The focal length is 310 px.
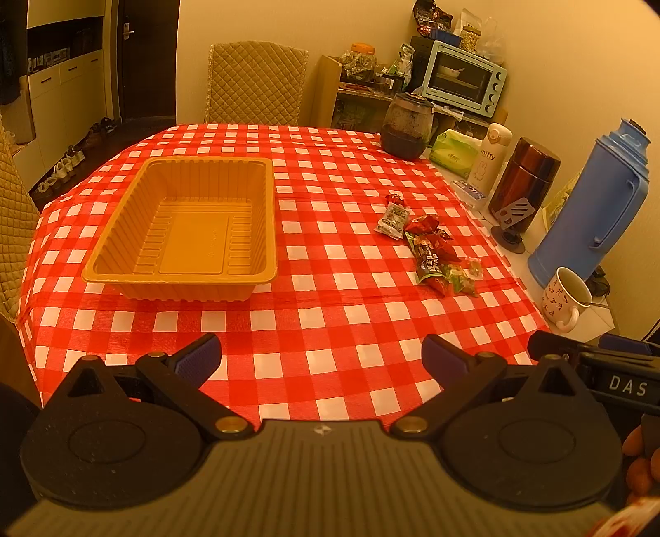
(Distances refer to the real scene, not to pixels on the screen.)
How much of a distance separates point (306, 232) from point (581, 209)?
0.48 metres

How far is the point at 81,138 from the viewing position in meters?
2.02

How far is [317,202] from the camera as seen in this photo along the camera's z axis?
529 millimetres

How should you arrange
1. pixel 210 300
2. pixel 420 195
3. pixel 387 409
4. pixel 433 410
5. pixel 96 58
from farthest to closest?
pixel 96 58 > pixel 420 195 > pixel 210 300 > pixel 387 409 > pixel 433 410

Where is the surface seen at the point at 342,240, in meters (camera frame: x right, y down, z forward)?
(0.032, -0.031, 0.468)

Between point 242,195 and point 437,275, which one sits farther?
point 242,195

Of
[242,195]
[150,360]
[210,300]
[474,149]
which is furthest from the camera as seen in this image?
[474,149]

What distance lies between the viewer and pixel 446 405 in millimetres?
66

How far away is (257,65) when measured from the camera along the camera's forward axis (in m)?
1.13

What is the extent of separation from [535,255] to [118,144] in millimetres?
3040

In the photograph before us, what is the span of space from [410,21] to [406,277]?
1545 millimetres

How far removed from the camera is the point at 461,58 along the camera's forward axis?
1111 millimetres

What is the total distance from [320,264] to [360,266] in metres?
0.06

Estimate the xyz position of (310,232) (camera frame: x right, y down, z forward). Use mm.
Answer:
(-16, -43, 469)

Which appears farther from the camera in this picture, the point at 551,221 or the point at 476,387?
the point at 551,221

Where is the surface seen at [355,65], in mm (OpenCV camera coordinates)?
(157, -900, 1207)

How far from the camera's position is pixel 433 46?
1.07 metres

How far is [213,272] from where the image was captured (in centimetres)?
37.8

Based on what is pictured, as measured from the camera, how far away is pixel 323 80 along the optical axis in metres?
1.25

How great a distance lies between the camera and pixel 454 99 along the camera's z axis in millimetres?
1261

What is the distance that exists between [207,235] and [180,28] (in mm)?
1397

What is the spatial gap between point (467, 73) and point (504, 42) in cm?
33.1

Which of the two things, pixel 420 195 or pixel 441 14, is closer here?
pixel 420 195
